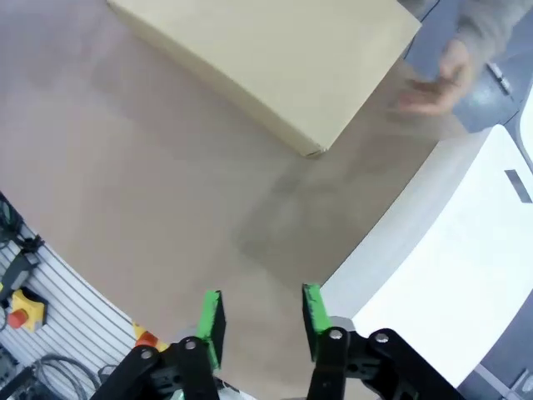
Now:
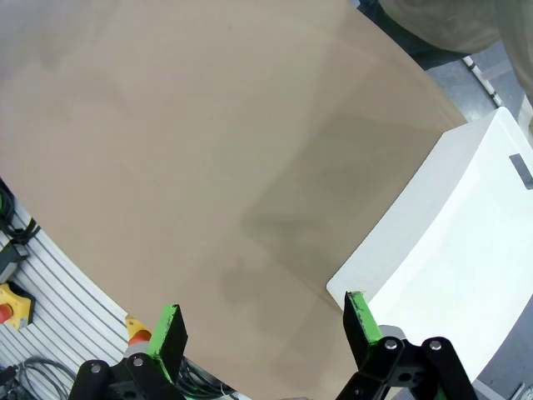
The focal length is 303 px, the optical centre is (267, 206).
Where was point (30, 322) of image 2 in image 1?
[44, 323]
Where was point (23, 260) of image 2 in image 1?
[34, 267]
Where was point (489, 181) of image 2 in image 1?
[482, 195]
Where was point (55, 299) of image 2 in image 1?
[66, 302]
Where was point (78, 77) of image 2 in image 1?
[68, 98]
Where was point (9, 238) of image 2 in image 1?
[20, 248]
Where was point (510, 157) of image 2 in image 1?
[506, 171]
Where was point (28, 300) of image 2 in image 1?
[41, 304]
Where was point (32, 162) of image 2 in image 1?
[33, 183]
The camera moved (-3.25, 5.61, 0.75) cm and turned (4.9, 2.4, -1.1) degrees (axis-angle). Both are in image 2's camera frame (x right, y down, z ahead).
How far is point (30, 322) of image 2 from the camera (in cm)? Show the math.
Same point in image 1: (44, 323)
Lens distortion: too large to triangulate
Estimated depth: about 48.8 cm
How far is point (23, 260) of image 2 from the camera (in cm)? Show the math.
Same point in image 1: (34, 267)
Lens distortion: too large to triangulate
Estimated depth: about 49.4 cm
